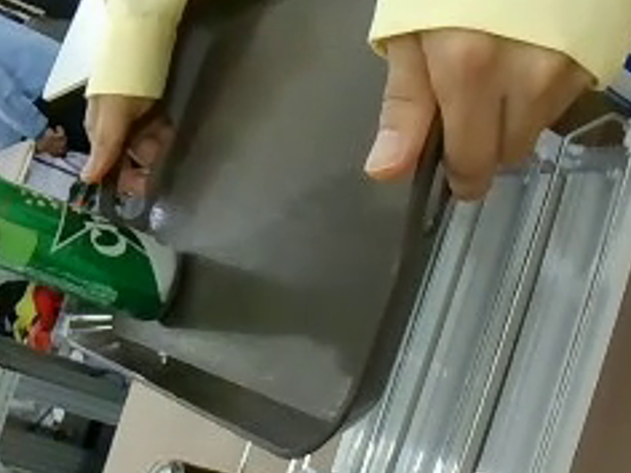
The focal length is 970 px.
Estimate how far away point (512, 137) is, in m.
0.365
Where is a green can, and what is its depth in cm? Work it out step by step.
Pixel: (44, 239)
Edge pixels: (61, 289), (90, 214)
Size in pixels = √((90 - 61)² + (289 - 214)²) = 80 px
Actual size ≈ 4.8 cm
Distance = focal length × actual size / size in pixels = 970 × 4.8 / 80 = 58.2 cm
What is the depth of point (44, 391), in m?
2.641
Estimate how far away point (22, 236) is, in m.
0.531
